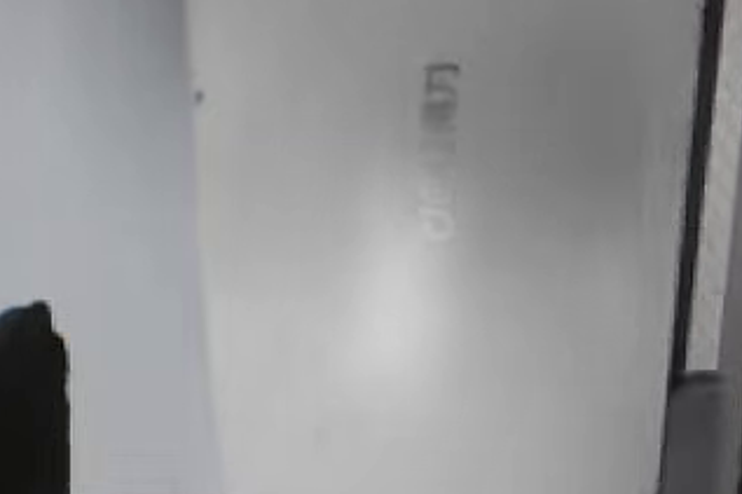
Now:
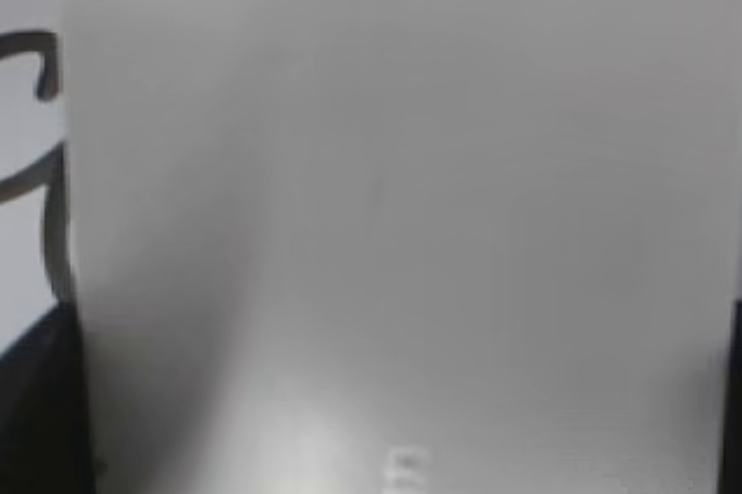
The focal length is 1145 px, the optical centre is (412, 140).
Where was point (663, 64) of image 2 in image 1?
out of view
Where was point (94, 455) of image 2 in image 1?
on the gripper
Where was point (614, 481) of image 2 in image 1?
out of view
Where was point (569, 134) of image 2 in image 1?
out of view
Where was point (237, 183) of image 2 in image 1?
out of view
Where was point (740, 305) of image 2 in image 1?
on the gripper
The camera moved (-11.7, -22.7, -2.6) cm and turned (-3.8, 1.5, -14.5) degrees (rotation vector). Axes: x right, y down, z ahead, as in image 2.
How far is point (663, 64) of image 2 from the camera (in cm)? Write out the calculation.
Same point in image 1: out of view, so can't triangulate
Depth ≈ 10.7 cm
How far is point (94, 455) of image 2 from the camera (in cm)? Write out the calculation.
Same point in image 1: it moves with the camera, so can't triangulate
Depth ≈ 10.8 cm
